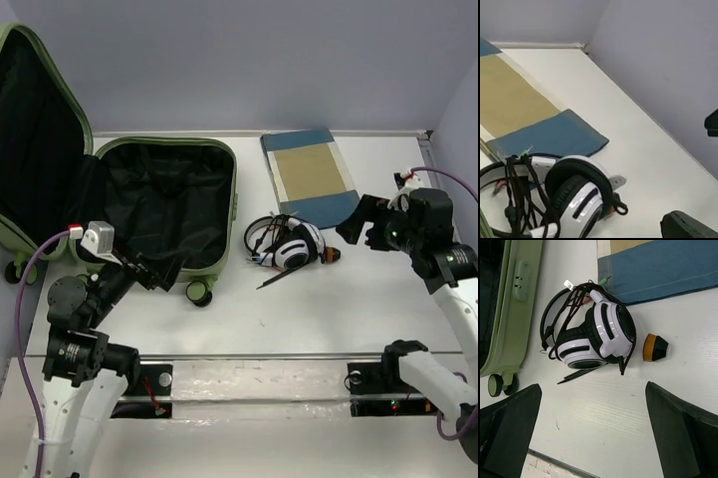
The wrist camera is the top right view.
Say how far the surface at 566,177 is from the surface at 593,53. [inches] ~25.5 inches
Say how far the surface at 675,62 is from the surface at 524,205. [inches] ~22.8 inches
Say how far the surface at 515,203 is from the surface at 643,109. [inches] ~22.9 inches
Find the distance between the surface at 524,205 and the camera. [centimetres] ~51.8 centimetres
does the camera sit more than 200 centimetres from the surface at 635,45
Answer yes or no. No
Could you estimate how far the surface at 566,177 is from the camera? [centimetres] ~52.5 centimetres
